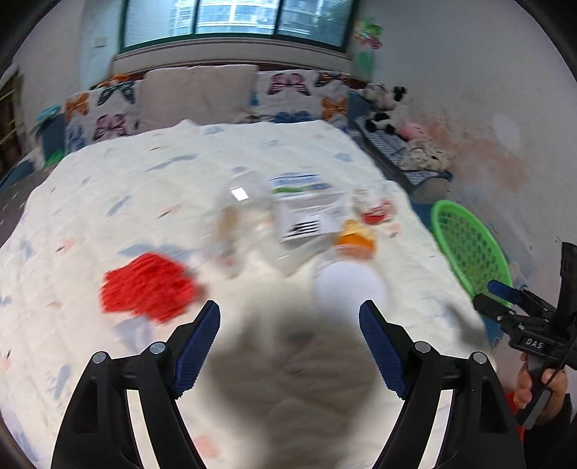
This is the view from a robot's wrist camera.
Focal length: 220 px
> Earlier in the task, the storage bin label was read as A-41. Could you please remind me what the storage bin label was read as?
It was A-41.
> Quick one: depth of the orange wrapper at (355, 236)?
0.242 m.
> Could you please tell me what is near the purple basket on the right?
The basket on the right is actually green, and a wall is beside it.
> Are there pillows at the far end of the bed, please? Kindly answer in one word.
Yes
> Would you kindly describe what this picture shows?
A robot gripper is held over a bed with a pale patterned cover, on which several packaged items are scattered, with pillows and a window in the background.
